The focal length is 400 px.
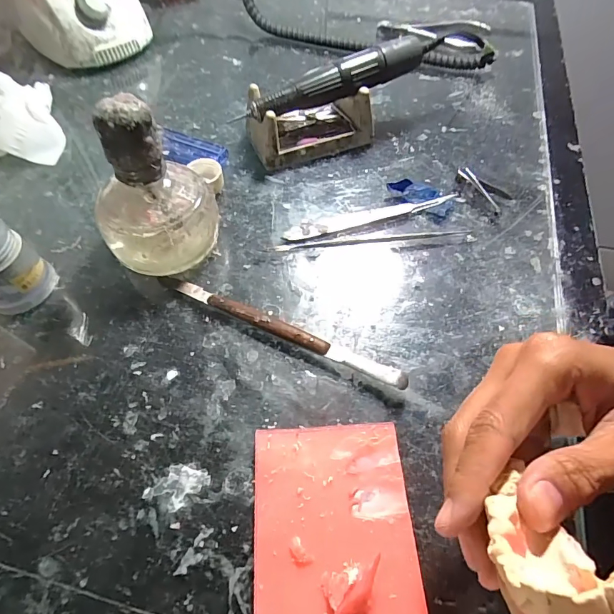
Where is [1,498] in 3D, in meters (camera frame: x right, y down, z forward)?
(-0.155, 0.098, 0.204)

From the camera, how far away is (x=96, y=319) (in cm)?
26.0

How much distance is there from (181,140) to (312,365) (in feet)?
0.76

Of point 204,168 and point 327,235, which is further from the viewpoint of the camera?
point 204,168

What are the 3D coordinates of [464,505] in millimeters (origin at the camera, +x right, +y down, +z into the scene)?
(54, 68, 139)

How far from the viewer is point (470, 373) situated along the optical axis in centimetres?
24.1

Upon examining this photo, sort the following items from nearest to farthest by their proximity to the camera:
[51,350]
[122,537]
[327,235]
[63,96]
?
[122,537] → [51,350] → [327,235] → [63,96]

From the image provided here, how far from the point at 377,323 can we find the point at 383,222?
0.09 metres

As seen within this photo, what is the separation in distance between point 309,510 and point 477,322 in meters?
0.15

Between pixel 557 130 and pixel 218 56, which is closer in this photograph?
pixel 557 130

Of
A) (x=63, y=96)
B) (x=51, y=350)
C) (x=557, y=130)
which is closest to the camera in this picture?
(x=51, y=350)

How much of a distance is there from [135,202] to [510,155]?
304mm

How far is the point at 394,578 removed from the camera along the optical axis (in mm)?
184

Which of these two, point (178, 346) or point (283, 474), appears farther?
point (178, 346)

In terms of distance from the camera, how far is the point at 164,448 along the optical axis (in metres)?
0.22

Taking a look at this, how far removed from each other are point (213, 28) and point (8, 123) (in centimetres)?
27.7

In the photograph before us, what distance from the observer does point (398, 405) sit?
23.1cm

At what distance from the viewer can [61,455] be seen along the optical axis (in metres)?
0.22

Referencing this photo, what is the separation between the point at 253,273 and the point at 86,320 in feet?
0.37

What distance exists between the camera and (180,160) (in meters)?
0.34

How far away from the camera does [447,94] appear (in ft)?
1.29

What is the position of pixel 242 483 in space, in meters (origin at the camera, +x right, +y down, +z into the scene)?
(-0.033, 0.091, 0.208)

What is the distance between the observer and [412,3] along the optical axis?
0.51m
